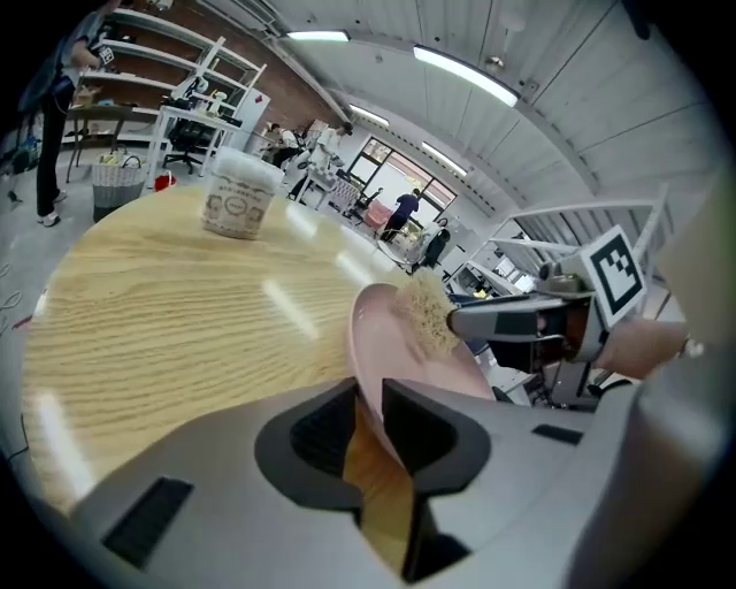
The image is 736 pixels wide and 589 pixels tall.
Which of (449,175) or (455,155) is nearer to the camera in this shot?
(455,155)

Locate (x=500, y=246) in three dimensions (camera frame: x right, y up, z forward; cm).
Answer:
(172.0, 61.0, 187.7)

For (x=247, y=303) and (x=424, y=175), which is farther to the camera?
(x=424, y=175)

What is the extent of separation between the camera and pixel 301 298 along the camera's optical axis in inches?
6.78

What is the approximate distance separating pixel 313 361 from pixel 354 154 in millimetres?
6618

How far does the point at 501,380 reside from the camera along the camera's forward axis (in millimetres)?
675

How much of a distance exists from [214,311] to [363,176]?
246.38 inches

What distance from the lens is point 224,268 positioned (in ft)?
0.44

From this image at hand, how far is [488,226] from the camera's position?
14.309ft

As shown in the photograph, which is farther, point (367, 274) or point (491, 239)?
point (491, 239)

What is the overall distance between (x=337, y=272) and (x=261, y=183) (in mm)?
152

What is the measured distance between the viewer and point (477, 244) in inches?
181.31

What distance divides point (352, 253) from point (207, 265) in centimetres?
26.3

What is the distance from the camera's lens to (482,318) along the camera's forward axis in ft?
0.44

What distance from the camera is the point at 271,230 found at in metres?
0.23

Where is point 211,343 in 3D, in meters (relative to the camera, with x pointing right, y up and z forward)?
(-0.102, -0.032, 0.089)

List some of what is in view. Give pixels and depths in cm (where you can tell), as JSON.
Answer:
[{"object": "cup", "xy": [238, 196], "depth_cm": 13.5}, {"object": "plate", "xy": [384, 346]}, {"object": "sponge", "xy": [427, 318]}]

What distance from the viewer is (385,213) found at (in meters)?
4.56
